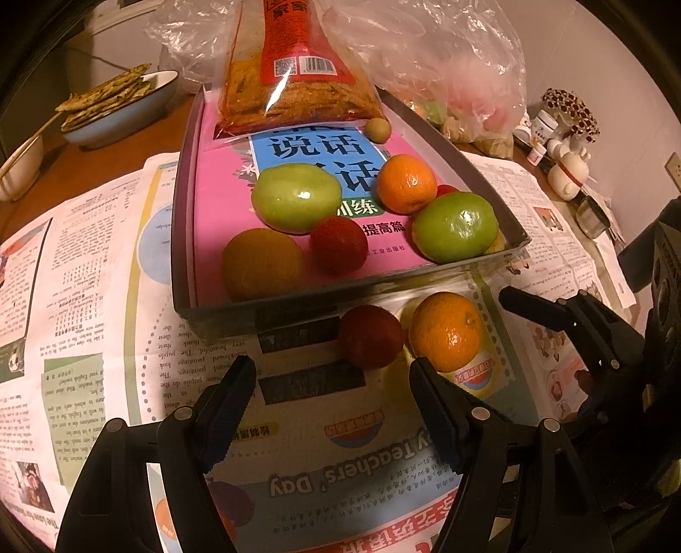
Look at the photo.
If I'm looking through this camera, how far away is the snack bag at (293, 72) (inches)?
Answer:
~7 inches
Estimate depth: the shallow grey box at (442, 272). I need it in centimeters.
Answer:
~13 centimeters
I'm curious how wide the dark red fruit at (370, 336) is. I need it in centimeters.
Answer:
~3 centimeters
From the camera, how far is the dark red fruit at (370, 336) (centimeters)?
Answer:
~11 centimeters
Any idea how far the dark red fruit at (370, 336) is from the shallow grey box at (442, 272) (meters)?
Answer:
~0.05 meters
